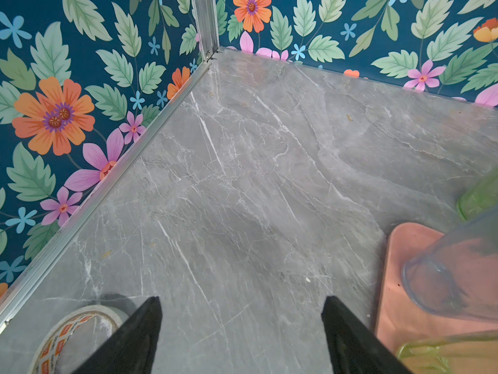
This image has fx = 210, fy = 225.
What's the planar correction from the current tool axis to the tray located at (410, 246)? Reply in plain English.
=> Move 8.3 inches right and 3.5 inches down.
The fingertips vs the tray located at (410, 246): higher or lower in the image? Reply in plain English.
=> The fingertips are lower in the image.
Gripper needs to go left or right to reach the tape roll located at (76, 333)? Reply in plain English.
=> Should be left.
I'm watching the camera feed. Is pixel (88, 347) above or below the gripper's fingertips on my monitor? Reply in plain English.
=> In the frame, pixel (88, 347) is below the gripper's fingertips.
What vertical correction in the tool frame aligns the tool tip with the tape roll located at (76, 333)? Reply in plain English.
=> Approximately 5.7 inches down.
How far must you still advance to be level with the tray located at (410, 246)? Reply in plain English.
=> Approx. 5.4 inches.
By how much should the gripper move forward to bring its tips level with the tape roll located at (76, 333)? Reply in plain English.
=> About 3.0 inches.
